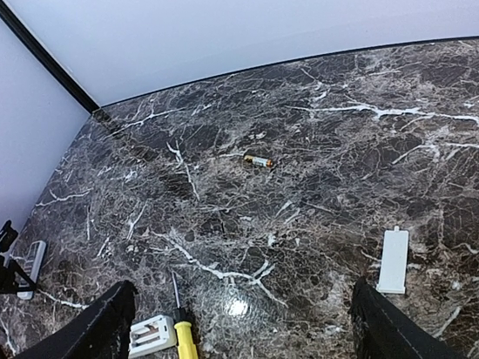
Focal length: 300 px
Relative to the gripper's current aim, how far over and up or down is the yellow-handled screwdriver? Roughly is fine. left: 6 cm, then down: 20 cm
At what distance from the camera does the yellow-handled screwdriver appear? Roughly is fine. 28 cm
